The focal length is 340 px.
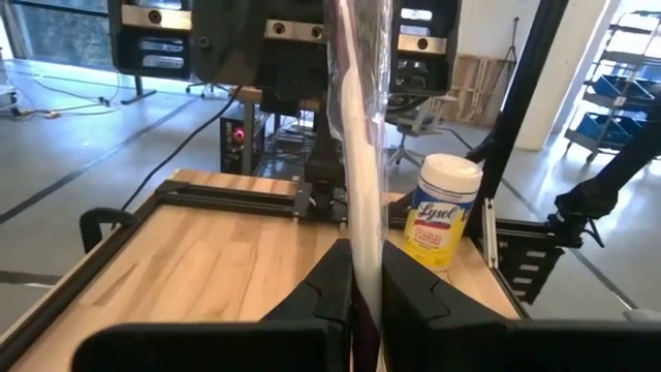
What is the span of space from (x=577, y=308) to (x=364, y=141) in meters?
2.414

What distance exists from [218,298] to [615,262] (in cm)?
293.3

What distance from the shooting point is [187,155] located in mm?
3107

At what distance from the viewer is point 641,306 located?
2.008 meters

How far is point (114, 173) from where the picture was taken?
264.7cm

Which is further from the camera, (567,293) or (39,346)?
(567,293)

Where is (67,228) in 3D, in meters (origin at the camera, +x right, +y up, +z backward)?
(-1.585, -0.238, -1.978)

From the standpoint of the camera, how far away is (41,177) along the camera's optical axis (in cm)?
247.0

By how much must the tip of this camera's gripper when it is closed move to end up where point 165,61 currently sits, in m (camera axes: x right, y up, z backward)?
(-0.098, 0.086, -0.065)

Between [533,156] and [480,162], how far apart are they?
4430 millimetres

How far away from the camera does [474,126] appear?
5.160 m

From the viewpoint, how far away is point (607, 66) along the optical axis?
411.7cm

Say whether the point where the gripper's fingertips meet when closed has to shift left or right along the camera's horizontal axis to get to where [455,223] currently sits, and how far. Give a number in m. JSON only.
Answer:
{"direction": "right", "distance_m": 0.214}

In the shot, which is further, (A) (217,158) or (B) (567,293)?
(A) (217,158)

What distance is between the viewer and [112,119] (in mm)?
3683

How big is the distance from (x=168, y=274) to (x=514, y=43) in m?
5.470

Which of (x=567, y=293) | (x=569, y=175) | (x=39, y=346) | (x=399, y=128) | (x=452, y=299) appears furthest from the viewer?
(x=569, y=175)

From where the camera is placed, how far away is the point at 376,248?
8.6 cm

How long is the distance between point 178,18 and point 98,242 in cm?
63.7

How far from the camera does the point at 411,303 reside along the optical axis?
0.065 metres

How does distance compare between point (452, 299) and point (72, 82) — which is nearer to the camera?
point (452, 299)

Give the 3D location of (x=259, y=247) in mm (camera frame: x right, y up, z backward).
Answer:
(-145, -116, -665)

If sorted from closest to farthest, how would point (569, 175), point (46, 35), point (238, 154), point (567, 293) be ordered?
point (567, 293)
point (238, 154)
point (569, 175)
point (46, 35)

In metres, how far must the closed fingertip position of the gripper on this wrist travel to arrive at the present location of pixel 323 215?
0.658

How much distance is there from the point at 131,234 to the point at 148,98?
4.631 meters

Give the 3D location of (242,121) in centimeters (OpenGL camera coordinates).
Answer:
(-68.9, 51.5, -254.5)

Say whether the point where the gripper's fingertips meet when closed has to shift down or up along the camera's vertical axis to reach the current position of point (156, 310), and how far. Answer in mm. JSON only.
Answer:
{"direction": "down", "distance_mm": 163}
